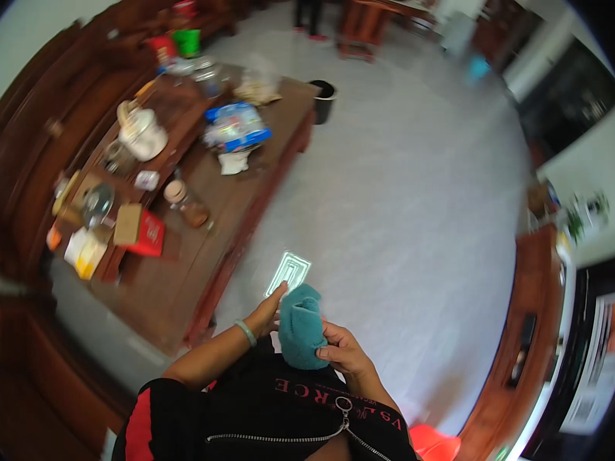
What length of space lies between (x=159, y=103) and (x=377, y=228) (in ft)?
4.53

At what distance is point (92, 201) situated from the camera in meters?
0.53

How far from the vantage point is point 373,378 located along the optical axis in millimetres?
345

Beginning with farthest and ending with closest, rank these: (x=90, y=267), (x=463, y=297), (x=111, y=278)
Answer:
1. (x=463, y=297)
2. (x=111, y=278)
3. (x=90, y=267)

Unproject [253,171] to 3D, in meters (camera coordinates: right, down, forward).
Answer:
(-0.210, -0.234, 0.895)

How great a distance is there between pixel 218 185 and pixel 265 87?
48.8 centimetres

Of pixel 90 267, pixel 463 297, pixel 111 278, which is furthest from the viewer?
pixel 463 297

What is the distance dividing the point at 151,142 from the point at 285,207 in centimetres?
91.2

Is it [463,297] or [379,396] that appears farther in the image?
[463,297]

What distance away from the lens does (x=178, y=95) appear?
79.1cm

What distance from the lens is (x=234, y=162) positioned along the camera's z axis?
0.84 metres

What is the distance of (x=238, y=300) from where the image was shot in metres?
1.29

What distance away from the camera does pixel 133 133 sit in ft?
1.84

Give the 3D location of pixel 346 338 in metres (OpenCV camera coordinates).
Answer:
(0.063, 0.168, 0.339)

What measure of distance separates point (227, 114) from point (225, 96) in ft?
0.39

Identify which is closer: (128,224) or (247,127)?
(128,224)

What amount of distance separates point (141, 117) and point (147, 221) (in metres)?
0.36

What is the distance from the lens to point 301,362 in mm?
322

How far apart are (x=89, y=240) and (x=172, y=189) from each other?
363 millimetres

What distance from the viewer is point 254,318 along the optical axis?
1.439 feet

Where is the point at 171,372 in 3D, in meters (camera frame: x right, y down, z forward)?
(-0.213, 0.229, 0.280)

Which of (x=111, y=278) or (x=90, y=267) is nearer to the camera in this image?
(x=90, y=267)

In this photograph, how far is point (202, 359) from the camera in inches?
12.77
